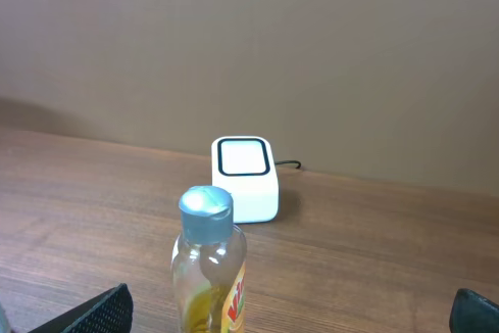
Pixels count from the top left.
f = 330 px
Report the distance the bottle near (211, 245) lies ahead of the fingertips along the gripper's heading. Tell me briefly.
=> About 9 cm, forward only.
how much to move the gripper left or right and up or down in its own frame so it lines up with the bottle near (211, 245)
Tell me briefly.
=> The gripper should go 5 cm left and 4 cm down.
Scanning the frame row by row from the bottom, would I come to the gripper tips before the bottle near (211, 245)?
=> Yes.
